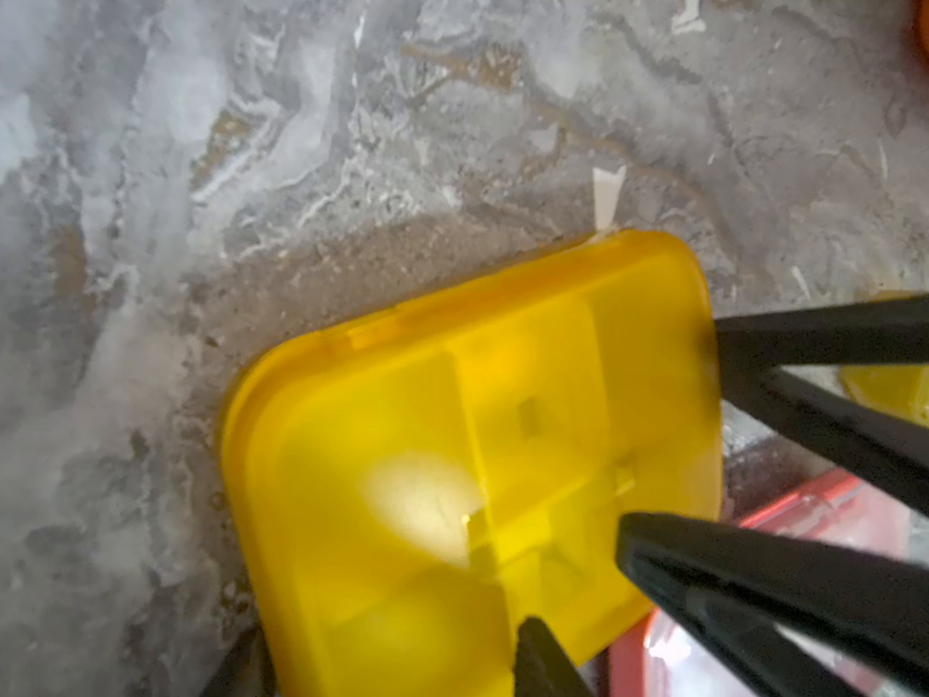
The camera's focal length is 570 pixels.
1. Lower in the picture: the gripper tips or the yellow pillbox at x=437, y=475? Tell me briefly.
In the picture, the gripper tips appear lower than the yellow pillbox at x=437, y=475.
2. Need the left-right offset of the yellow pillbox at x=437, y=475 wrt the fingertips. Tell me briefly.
Best guess: 7mm right.
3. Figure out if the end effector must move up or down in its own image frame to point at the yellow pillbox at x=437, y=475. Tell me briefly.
Up in the wrist-cam view.
